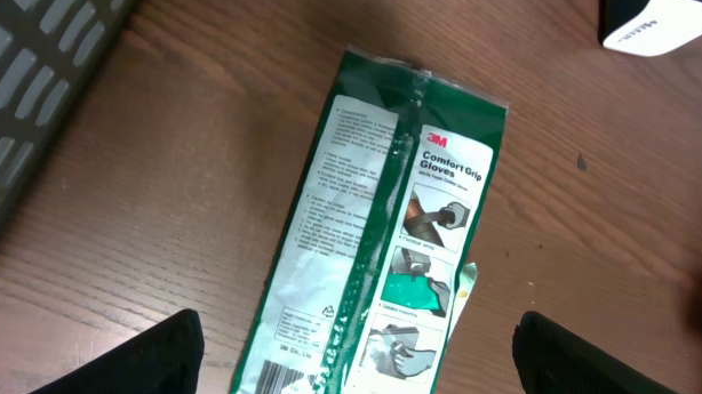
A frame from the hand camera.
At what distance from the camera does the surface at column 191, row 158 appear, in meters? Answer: 0.258
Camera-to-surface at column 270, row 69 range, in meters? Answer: 0.276
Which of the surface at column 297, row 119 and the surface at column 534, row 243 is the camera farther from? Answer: surface at column 534, row 243
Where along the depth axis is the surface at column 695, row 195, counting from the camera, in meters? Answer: 0.409
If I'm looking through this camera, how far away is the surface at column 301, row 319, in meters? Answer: 0.254
